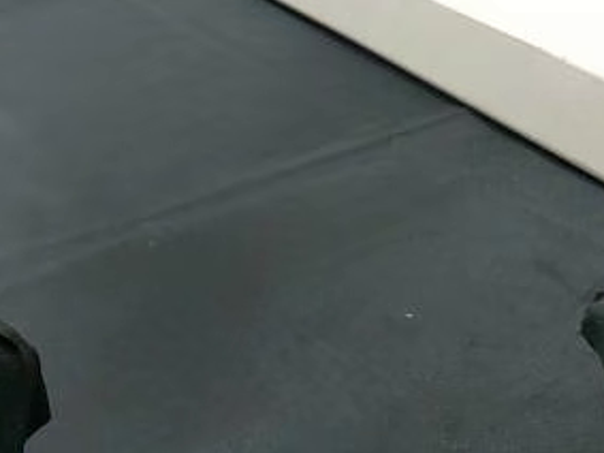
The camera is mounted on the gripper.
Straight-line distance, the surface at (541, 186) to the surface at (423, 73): 0.096 m.
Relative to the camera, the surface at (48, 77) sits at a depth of 0.334 m.
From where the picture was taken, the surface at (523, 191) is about 0.290 m away.
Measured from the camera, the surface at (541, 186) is 0.295 m away.
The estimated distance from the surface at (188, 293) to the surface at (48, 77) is 0.148 m.
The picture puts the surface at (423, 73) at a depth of 0.371 m.
